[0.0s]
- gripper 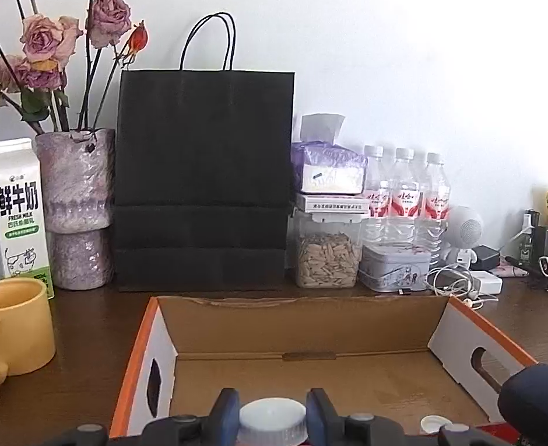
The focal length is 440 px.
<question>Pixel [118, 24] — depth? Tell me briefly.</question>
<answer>Somewhere near 48.6 cm.</answer>
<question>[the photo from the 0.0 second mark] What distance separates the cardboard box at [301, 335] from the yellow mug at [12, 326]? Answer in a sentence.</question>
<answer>It comes to 29.9 cm.</answer>
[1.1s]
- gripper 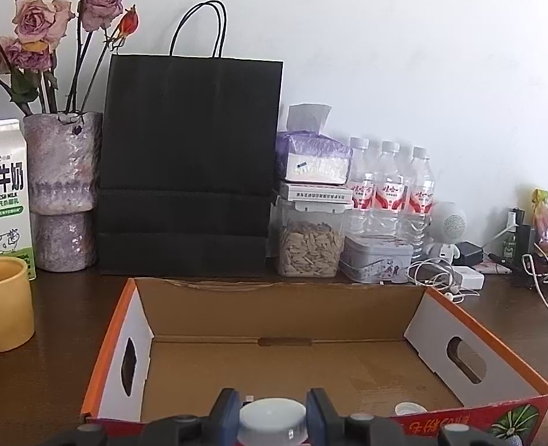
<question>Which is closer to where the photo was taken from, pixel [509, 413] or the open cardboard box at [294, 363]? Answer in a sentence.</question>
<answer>Pixel [509, 413] sits closer.</answer>
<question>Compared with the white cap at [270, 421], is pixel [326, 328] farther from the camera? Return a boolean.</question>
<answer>true</answer>
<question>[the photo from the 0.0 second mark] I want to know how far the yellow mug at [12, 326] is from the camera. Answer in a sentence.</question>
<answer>The depth is 36.2 cm.</answer>
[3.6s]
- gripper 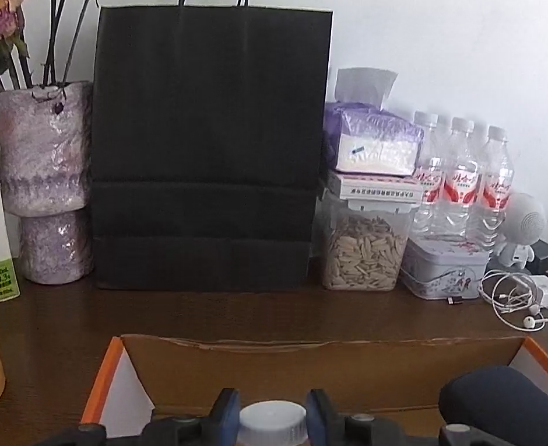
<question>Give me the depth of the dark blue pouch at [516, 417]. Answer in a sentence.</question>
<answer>It's 16.7 cm away.</answer>
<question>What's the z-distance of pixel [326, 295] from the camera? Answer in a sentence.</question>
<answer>Pixel [326, 295] sits about 51.5 cm away.</answer>
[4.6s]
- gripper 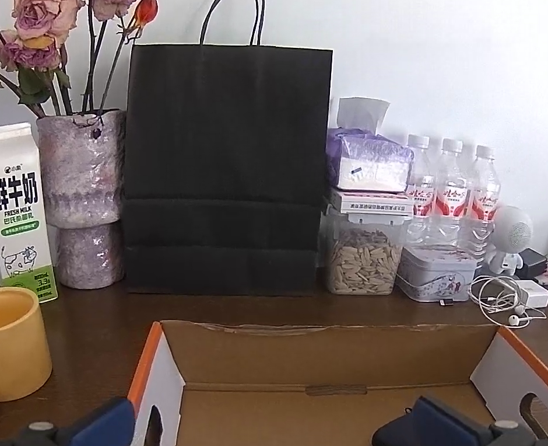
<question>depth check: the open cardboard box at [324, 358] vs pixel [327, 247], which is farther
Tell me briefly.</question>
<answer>Farther: pixel [327, 247]</answer>
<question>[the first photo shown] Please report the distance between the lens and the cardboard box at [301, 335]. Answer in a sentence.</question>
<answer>I'd say 44.8 cm.</answer>
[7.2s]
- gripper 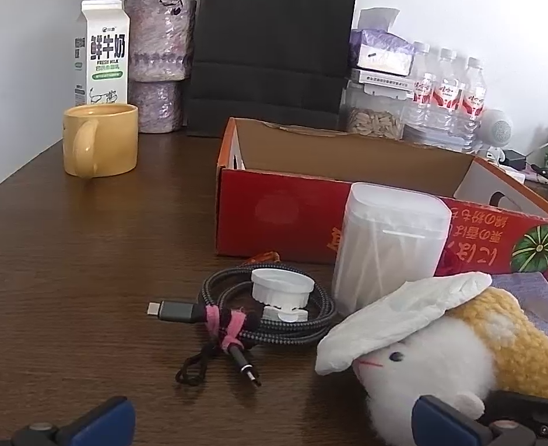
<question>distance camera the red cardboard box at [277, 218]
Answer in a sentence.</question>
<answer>I'd say 32.8 cm.</answer>
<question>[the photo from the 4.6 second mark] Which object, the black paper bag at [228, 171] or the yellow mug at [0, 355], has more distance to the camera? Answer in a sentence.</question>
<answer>The black paper bag is more distant.</answer>
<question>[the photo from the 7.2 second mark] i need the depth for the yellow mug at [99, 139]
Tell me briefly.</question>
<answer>Estimated at 47.3 cm.</answer>
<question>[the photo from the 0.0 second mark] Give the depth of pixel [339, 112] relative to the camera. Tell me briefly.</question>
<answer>74.1 cm.</answer>
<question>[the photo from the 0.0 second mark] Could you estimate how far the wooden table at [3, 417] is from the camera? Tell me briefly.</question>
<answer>Roughly 30.5 cm from the viewpoint.</answer>
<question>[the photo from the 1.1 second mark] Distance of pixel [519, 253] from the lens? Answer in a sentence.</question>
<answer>Its depth is about 82.6 cm.</answer>
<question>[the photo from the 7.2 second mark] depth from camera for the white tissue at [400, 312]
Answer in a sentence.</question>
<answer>Its depth is about 20.9 cm.</answer>
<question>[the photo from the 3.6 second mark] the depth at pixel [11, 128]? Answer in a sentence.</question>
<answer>I'd estimate 41.2 cm.</answer>
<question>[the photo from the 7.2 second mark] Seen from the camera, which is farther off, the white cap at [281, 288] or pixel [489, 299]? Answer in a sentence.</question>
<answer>I'd go with the white cap at [281, 288].</answer>
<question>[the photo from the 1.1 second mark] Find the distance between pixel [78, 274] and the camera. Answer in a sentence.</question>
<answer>I'd say 61.2 cm.</answer>
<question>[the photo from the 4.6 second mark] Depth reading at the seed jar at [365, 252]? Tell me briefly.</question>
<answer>58.0 cm, roughly.</answer>
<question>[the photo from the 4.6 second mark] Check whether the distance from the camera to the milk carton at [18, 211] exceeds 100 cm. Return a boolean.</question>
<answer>false</answer>
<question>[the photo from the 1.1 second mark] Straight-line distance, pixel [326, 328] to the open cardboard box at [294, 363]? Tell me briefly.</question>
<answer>About 6.3 cm.</answer>
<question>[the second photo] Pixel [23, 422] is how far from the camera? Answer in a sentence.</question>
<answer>It's about 28.0 cm away.</answer>
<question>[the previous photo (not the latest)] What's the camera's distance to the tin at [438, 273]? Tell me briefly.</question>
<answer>58.2 cm, roughly.</answer>
